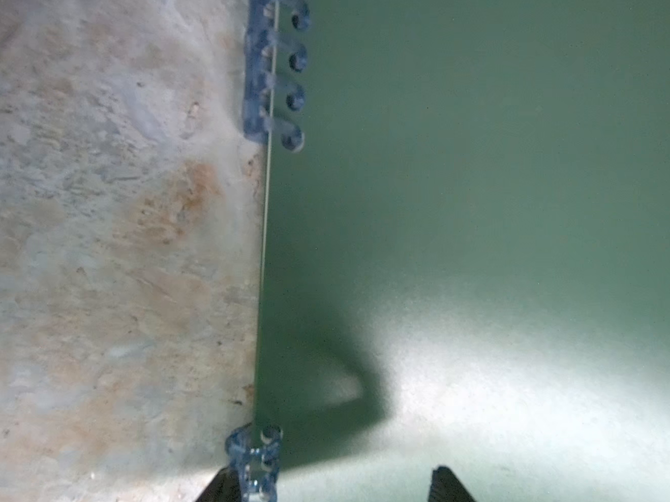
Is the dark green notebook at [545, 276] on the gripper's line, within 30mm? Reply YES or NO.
NO
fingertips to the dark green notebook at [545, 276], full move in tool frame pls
right by 68mm, then up by 41mm, then forward by 37mm
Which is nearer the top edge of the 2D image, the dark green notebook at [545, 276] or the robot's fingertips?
the dark green notebook at [545, 276]
